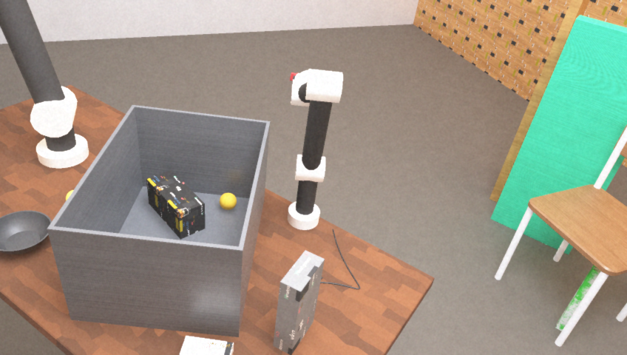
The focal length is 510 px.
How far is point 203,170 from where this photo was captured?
1.186 meters

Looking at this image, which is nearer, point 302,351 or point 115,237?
point 115,237

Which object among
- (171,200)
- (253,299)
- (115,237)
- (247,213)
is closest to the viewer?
(115,237)

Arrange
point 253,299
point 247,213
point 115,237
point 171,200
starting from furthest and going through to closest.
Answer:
point 171,200
point 253,299
point 247,213
point 115,237

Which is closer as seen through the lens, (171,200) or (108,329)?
(108,329)

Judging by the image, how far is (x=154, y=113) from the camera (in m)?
1.100

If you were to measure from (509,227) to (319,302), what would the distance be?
1.969m

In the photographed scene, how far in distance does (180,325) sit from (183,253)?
7.15 inches

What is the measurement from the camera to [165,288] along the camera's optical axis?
33.26 inches

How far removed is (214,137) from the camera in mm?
1130

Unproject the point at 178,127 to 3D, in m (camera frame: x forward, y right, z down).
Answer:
(1.119, -0.298, -0.110)

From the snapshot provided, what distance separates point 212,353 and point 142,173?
517 mm

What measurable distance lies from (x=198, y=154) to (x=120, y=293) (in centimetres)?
39.6

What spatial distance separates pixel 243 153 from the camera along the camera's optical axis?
1.153 metres

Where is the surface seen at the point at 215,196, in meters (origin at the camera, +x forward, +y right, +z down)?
(1.221, -0.236, 0.045)

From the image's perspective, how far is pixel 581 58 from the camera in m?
2.132

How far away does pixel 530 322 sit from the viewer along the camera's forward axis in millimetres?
2183

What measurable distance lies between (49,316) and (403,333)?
1.475 meters

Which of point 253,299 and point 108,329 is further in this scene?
point 253,299

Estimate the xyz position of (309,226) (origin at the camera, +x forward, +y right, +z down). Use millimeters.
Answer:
(1159, -9, 112)

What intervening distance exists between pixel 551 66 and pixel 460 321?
1254 millimetres

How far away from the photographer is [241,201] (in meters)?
1.217

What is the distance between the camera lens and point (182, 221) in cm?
106.6
